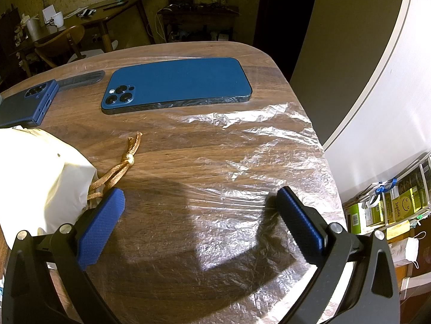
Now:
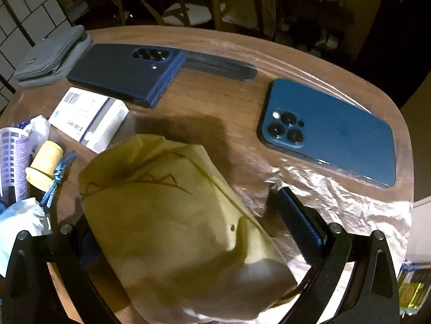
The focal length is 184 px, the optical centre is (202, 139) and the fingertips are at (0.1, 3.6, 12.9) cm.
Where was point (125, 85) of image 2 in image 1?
[20, 116]
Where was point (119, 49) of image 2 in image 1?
[17, 95]
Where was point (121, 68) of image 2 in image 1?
[19, 107]
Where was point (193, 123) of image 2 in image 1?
[62, 122]
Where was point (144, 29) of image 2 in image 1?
[36, 77]
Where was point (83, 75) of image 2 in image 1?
out of view
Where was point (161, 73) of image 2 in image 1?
[41, 98]
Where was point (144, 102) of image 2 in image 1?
[33, 121]
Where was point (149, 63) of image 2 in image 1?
[34, 95]
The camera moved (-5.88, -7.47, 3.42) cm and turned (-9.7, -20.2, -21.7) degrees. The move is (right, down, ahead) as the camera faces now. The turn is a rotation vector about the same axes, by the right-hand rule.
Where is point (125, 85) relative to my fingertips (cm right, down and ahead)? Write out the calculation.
Same point in image 1: (20, 116)
Lens distortion: too large to triangulate
Depth: about 15.6 cm
Right of the camera: about -7.2 cm
Down from the camera: about -5.0 cm
Offset = (right, down, depth) - fingertips = (-7.2, -5.0, 15.6) - (0.1, 3.6, 12.9) = (-7.3, -8.6, 2.7) cm
Between the fingers? no
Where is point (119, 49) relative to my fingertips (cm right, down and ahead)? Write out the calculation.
Same point in image 1: (17, 95)
Lens distortion: too large to triangulate
Depth: about 18.7 cm
Right of the camera: about -10.1 cm
Down from the camera: about -10.9 cm
Offset = (right, down, depth) - fingertips = (-10.1, -10.9, 18.7) - (0.1, 3.6, 12.9) = (-10.2, -14.5, 5.8) cm
Between the fingers? no
